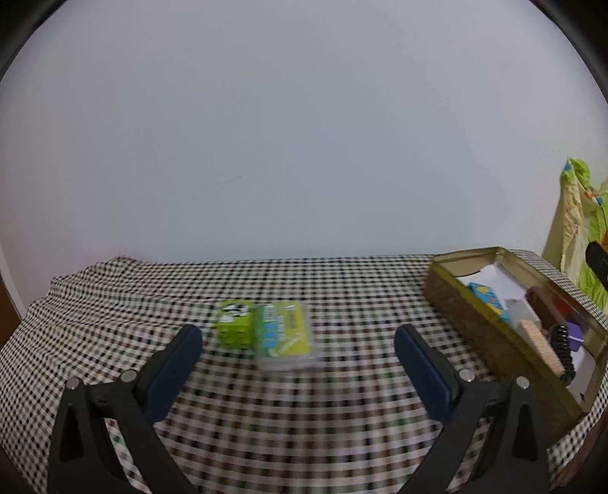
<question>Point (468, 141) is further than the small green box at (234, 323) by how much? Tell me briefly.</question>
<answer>10.3 centimetres.</answer>
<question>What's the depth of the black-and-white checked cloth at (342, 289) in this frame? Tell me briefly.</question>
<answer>28.9 centimetres.</answer>
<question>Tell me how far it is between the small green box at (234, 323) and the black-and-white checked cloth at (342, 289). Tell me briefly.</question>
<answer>Around 15.0 centimetres, point to point.</answer>
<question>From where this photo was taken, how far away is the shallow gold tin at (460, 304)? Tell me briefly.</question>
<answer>About 19.9 centimetres.</answer>
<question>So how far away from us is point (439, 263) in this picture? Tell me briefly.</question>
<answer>Close to 26.5 centimetres.</answer>
